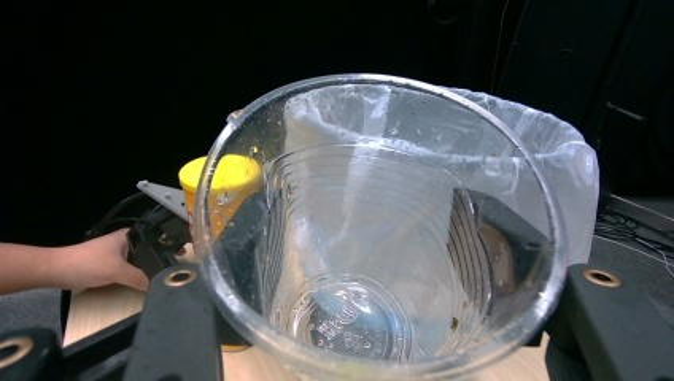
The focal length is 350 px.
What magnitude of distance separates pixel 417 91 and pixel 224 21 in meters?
1.07

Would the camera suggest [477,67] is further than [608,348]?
Yes

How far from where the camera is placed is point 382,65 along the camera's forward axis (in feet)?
4.46

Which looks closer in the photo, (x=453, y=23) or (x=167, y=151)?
(x=167, y=151)

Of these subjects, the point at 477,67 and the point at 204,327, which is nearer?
the point at 204,327

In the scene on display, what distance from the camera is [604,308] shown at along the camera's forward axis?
2.49 inches

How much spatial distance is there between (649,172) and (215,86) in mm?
2193

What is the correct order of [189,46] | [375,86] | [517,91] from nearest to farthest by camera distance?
[375,86] → [189,46] → [517,91]

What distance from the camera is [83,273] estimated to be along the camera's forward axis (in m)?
0.41

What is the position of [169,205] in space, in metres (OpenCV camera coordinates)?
(-0.193, 0.018, 0.398)

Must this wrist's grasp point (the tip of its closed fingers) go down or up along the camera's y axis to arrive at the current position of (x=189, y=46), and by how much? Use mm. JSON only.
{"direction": "up", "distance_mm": 422}

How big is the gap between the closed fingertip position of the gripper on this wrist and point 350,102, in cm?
3.9

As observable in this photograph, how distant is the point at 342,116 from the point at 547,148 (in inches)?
9.70

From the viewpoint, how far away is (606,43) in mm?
1283

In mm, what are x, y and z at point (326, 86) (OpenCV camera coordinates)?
(-3, -36, 120)

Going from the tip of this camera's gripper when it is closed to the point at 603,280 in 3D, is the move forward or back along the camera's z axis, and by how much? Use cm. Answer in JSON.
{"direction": "back", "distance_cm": 4.2}

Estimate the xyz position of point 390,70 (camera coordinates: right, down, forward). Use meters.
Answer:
(0.217, -0.481, 1.389)

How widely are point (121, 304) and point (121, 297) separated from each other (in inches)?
0.51

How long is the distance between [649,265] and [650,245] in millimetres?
206

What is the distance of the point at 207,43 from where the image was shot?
1.01 meters

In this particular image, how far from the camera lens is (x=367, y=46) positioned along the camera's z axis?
1.29 meters

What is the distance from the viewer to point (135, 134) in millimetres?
1027

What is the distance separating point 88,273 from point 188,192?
23.0 centimetres

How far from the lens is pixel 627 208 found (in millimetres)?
1958

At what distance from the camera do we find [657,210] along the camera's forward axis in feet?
6.12

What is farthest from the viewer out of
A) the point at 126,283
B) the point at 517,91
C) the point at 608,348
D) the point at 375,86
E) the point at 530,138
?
the point at 517,91

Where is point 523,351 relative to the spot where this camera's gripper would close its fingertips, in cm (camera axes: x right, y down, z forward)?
(21.5, 18.7, 29.6)
